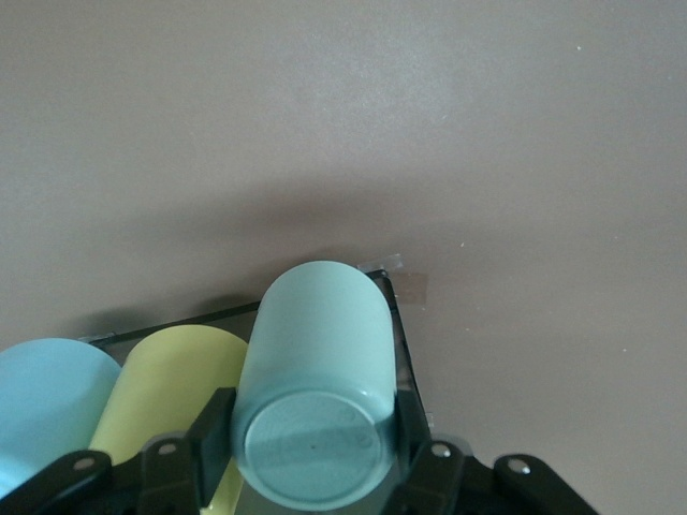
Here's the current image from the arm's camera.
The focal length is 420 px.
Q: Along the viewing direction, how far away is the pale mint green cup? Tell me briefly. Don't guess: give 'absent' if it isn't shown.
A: It's 14.0 centimeters away.
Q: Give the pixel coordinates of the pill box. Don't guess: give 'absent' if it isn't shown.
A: absent
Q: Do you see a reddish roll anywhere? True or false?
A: false
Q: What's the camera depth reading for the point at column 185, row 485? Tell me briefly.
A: Close to 9.4 centimeters.
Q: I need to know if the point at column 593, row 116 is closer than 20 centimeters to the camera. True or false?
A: false
